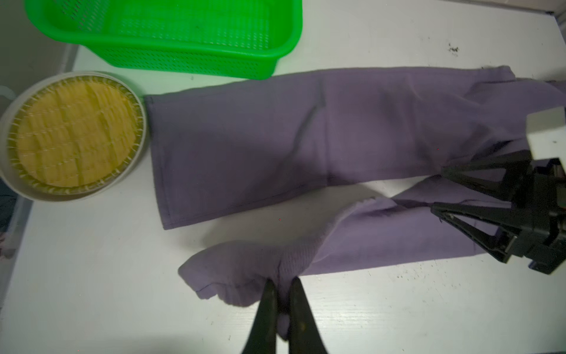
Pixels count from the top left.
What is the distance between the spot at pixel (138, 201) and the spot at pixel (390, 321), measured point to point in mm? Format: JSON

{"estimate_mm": 426}

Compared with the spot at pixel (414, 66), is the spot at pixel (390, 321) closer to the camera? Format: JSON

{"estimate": true}

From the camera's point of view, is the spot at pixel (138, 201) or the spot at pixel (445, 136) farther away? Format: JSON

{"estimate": "spot at pixel (445, 136)"}

